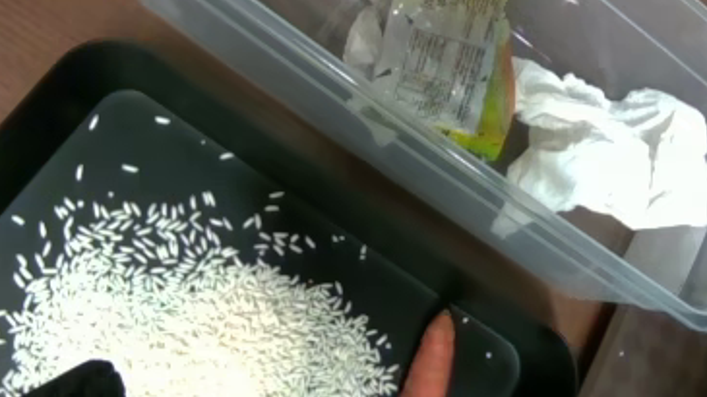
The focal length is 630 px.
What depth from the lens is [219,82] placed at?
31.4cm

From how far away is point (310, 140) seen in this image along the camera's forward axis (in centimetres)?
32.0

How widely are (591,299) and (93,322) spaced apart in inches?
9.55

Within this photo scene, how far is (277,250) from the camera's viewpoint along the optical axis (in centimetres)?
30.7

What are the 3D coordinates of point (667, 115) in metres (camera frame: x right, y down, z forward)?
(0.155, -0.041, 0.295)

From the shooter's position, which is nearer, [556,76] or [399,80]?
[399,80]

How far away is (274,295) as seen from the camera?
0.303 m

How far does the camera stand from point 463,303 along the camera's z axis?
32.0 centimetres

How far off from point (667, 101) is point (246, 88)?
0.686 feet

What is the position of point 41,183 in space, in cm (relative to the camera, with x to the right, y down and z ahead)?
(-13.6, -0.7, 29.0)

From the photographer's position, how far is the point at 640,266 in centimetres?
32.0

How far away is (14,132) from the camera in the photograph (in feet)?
0.914

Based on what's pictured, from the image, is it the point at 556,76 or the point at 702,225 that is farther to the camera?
the point at 556,76

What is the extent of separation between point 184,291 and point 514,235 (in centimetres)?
15.4

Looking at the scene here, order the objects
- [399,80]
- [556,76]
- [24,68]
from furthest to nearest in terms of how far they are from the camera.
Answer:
[556,76] → [24,68] → [399,80]

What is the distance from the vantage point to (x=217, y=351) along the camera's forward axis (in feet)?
0.965

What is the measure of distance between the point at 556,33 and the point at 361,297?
0.173 metres

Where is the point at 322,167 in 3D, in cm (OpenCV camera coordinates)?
(-1.5, -1.6, 31.5)

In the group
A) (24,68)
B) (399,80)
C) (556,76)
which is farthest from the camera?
(556,76)

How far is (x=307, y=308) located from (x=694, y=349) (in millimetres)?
225

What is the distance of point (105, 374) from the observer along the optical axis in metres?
0.100

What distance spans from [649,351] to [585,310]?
46 millimetres

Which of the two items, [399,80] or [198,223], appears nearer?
[399,80]
